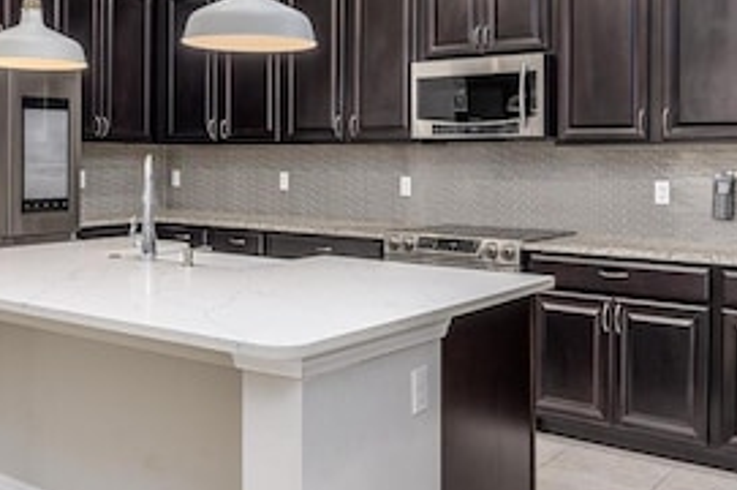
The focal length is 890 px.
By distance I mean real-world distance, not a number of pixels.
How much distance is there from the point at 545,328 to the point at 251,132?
7.69 ft

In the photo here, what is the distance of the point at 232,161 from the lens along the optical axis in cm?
620

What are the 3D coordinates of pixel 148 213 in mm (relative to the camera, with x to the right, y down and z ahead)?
(-802, -120, 3237)

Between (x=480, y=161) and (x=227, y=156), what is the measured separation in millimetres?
2024

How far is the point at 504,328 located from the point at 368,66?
2.61 metres

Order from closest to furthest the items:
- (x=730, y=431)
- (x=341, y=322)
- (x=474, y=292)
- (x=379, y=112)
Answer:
(x=341, y=322)
(x=474, y=292)
(x=730, y=431)
(x=379, y=112)

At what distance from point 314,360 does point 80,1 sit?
4.14 metres

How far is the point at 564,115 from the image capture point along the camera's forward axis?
430 centimetres

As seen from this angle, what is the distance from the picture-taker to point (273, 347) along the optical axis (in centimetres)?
185

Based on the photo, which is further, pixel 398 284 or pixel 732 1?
pixel 732 1

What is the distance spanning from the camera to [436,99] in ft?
15.2

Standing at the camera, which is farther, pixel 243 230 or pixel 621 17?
pixel 243 230

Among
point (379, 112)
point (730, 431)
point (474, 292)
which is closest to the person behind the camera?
point (474, 292)

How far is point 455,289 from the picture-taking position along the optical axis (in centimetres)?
260

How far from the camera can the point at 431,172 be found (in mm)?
5217

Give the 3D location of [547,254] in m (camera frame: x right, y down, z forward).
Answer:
(0.82, 0.03, 4.13)

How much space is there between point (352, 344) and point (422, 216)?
3304 mm

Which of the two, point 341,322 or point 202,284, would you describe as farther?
point 202,284

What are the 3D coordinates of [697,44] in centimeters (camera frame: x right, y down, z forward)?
(145, -89, 392)

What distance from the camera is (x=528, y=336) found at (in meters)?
2.91

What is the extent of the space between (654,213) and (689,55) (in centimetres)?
83

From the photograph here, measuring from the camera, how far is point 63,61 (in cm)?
304

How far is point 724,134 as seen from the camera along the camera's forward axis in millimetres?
3892
